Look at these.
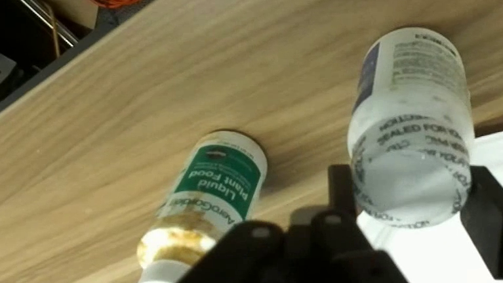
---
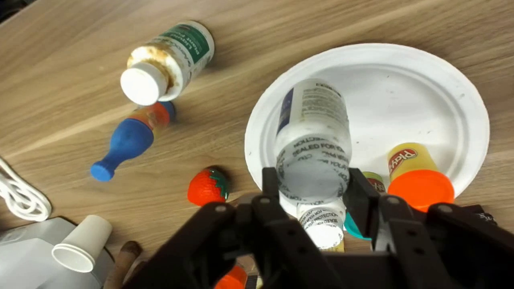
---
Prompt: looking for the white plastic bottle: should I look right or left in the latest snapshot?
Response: left

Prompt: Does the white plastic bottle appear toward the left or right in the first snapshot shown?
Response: right

